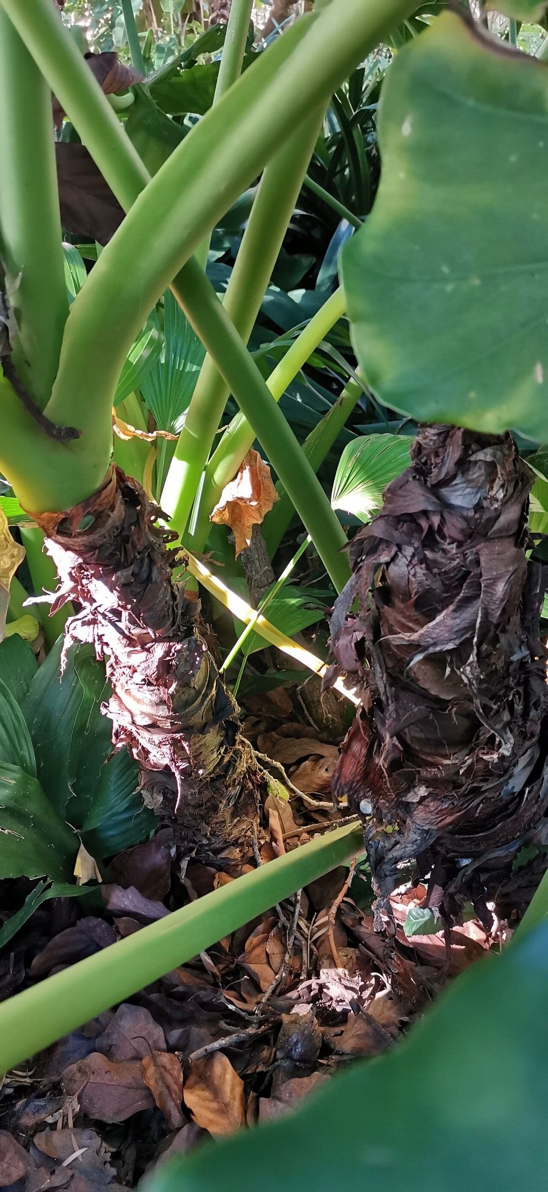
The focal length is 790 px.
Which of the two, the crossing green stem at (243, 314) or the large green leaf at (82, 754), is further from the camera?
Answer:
The large green leaf is the more distant one.
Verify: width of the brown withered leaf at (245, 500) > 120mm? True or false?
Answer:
false
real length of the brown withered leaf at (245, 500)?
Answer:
Looks like 93mm.
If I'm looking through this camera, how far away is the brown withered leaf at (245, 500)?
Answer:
730mm, roughly.
